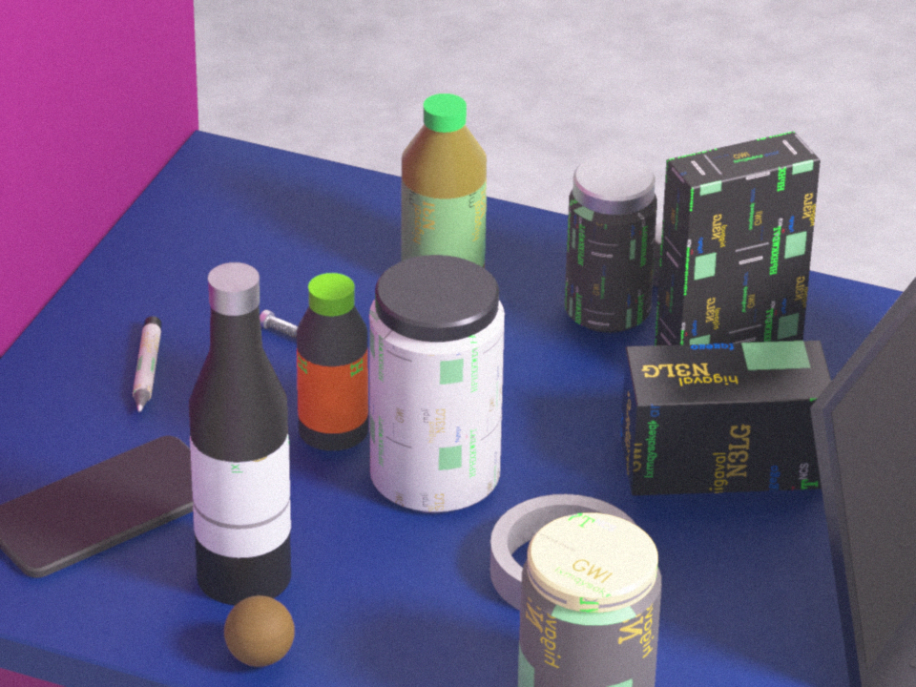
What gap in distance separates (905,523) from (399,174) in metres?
1.74

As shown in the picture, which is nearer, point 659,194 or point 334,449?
point 334,449

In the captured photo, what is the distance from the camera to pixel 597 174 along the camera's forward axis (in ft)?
7.12

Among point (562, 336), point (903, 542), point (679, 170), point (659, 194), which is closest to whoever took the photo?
point (903, 542)

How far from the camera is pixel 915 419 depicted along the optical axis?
192.4cm

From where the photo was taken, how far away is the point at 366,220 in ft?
7.63

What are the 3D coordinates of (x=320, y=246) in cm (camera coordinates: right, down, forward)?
(-10.0, -7.0, 229.8)

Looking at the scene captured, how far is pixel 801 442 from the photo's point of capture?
2055mm

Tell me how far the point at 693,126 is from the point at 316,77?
45.5cm

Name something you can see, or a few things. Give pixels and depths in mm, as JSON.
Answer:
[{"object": "box", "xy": [721, 417], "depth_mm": 2038}, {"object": "jar", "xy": [435, 383], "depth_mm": 1986}]

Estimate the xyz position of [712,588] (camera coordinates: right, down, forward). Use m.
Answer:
(0.161, 0.155, 2.000)

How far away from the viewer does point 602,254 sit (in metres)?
2.17

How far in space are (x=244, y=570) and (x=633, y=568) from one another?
10.57 inches

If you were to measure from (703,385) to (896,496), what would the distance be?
18.1 centimetres

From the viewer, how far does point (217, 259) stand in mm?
2284

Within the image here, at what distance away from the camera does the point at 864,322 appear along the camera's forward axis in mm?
2231

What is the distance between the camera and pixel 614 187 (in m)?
2.16

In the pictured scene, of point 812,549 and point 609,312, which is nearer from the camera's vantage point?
point 812,549
